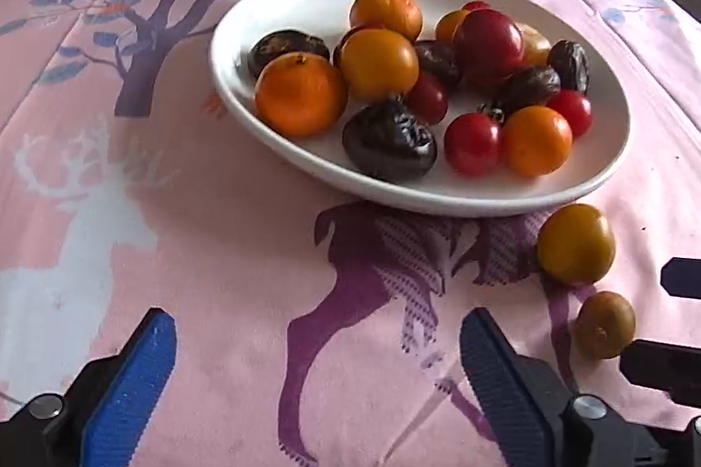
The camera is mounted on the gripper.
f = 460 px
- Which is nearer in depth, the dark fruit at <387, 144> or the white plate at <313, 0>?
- Comparing the dark fruit at <387, 144> with the white plate at <313, 0>, the nearer to the camera is the dark fruit.
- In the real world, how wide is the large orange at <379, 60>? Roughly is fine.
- Width-wise, the large orange at <379, 60> comes in at 0.04 meters.
